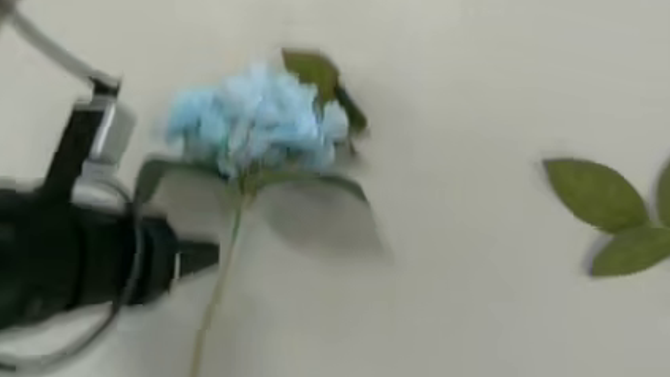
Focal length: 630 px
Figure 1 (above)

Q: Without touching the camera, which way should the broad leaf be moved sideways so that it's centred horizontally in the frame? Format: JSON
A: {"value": "left"}
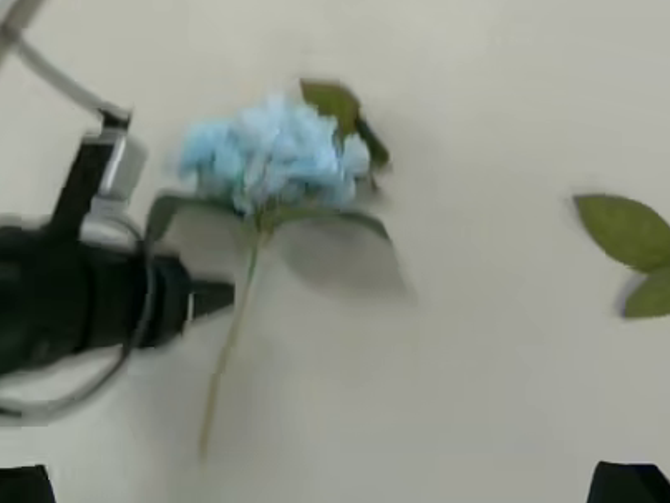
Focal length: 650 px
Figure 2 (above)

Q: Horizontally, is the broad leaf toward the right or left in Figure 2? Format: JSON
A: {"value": "right"}
